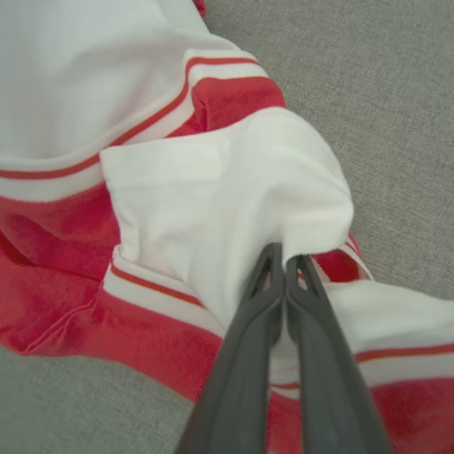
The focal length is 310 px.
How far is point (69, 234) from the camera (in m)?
0.137
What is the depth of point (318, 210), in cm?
10.4
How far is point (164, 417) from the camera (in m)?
0.150
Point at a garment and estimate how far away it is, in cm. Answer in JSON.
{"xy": [96, 161], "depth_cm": 12.9}
